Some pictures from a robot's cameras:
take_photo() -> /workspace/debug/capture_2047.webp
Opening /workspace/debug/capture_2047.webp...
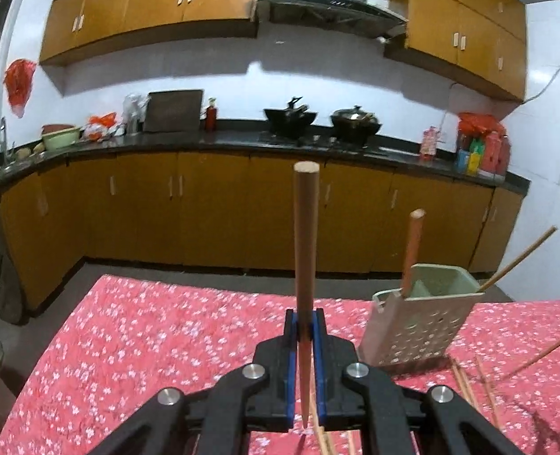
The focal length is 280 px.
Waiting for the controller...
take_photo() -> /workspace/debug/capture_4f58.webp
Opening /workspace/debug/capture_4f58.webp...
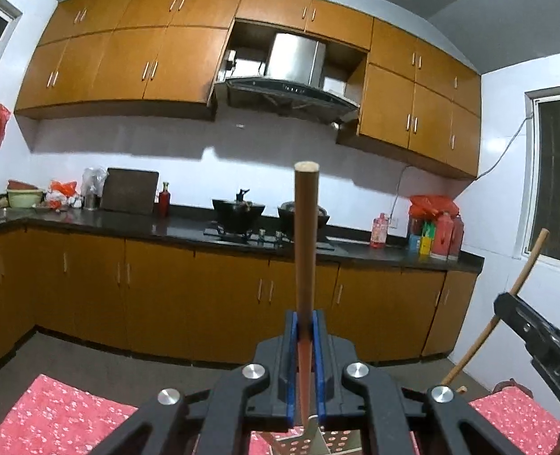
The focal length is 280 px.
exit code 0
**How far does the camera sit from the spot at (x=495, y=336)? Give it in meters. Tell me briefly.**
I'd say 1.35 meters.

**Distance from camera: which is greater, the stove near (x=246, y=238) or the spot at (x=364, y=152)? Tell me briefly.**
The spot at (x=364, y=152) sits farther back.

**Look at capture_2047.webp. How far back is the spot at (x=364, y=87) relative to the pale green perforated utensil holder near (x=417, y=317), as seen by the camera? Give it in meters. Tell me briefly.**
1.43 meters, approximately.

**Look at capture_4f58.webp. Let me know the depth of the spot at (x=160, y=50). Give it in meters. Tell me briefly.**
Roughly 1.31 meters.

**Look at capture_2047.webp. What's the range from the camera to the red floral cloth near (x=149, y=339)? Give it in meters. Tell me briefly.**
It's 0.34 meters away.

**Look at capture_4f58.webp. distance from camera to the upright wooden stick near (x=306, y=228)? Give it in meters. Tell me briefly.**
I'd say 0.08 meters.

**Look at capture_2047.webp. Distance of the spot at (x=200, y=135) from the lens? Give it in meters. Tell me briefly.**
I'd say 1.54 meters.

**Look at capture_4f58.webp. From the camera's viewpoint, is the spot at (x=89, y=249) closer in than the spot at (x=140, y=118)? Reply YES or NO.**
YES.

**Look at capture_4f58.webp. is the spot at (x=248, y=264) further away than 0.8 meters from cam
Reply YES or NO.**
YES.

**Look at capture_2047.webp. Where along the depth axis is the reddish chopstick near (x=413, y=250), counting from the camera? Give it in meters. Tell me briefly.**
Somewhere near 0.20 meters.

